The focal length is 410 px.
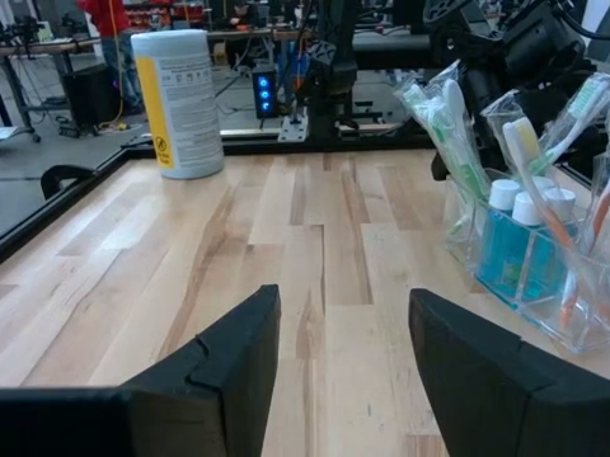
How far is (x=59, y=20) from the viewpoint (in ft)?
11.084

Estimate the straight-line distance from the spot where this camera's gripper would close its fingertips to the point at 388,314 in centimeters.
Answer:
27.1

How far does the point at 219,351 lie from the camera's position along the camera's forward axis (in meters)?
0.071

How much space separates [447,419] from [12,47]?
13.262 feet

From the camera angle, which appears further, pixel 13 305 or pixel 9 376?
pixel 13 305

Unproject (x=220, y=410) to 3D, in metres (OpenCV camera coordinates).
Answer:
(-0.012, 0.026, 0.059)

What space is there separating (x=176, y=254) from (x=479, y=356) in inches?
17.25

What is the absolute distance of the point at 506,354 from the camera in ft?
0.226

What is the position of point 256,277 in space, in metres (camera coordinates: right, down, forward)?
(-0.051, 0.051, 0.428)

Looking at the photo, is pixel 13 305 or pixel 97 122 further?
pixel 97 122

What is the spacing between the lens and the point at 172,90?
0.593 m

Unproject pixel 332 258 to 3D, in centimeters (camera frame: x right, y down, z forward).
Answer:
(3.0, 3.2, 44.6)

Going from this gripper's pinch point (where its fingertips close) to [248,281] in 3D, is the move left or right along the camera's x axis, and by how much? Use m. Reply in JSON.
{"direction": "left", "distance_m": 0.069}

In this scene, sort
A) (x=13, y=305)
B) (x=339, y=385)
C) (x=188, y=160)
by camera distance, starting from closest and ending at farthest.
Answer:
(x=339, y=385), (x=13, y=305), (x=188, y=160)

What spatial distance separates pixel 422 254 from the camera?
442 mm

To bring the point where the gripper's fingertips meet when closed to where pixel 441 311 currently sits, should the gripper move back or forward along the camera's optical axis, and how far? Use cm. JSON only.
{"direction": "back", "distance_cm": 2.0}

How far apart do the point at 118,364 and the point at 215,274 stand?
0.423 feet

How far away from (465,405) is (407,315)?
0.987 ft

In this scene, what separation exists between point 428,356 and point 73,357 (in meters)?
0.353

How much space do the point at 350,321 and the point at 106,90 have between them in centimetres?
367.7

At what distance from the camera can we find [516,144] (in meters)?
0.310

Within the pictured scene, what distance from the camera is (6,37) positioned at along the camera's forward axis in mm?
3115

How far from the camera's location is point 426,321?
0.093 meters

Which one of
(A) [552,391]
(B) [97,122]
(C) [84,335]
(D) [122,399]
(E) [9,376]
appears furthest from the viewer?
(B) [97,122]

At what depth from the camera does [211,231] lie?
0.509 metres

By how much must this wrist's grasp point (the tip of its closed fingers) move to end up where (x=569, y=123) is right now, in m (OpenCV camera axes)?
(0.189, -0.099, 0.199)

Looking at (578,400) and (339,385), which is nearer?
(578,400)
